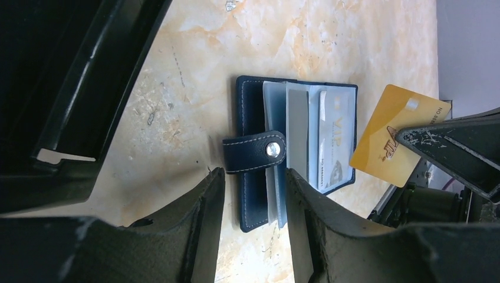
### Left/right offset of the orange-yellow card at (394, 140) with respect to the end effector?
12.9 centimeters to the right

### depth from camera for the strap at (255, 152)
approx. 14.9 centimeters

